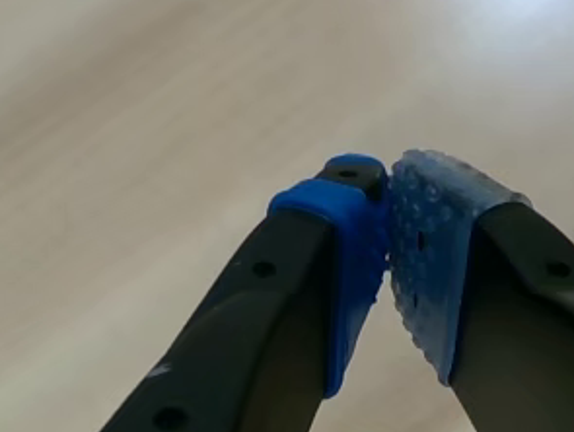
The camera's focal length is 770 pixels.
Prompt: Depth of the spot at (172, 117) from the viewer? (in inches) A rough figure will do. Answer in a sentence.
Response: The spot at (172, 117) sits about 9 in away.

Prompt: The spot at (100, 349) is less than 20 in from camera, true? (yes/no)
Response: Yes

Prompt: How far away does the spot at (176, 92) sit from the point where this was shot? (in inches) A rough figure will do. Tell me briefly.
Response: Approximately 9 in.

Prompt: Please compare the spot at (32, 362) and the spot at (516, 343) and say which is nearer to the camera. Tell me briefly.
Response: Should be the spot at (516, 343).

Prompt: In this picture, how far from the camera is the spot at (82, 357)? (in inches) A rough figure will do. Answer in a sentence.
Response: It's roughly 9 in from the lens.

Prompt: how far the spot at (32, 362) from the spot at (172, 117)
(in inches) A rough figure will do. Answer in a sentence.
Response: I get 3 in.

Prompt: How much distance separates the camera from the spot at (491, 213)? (in inches) A rough figure will do. Tell me briefly.
Response: Looks like 4 in.

Prompt: If you stretched a string from the spot at (82, 357) straight to the spot at (176, 92), how long would it be? (in inches) A rough figure will do. Tell me briefly.
Response: Straight line: 3 in.

